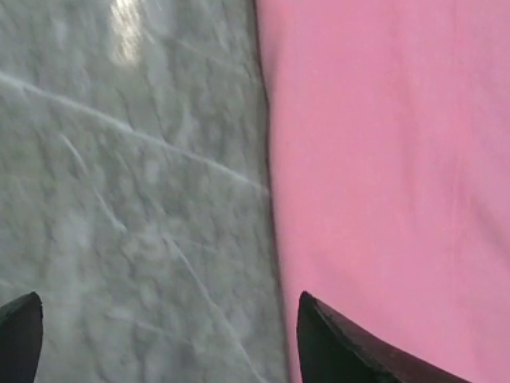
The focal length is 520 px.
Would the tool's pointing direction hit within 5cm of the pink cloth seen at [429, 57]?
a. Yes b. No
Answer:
b
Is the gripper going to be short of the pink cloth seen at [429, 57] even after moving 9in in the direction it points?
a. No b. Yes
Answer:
a
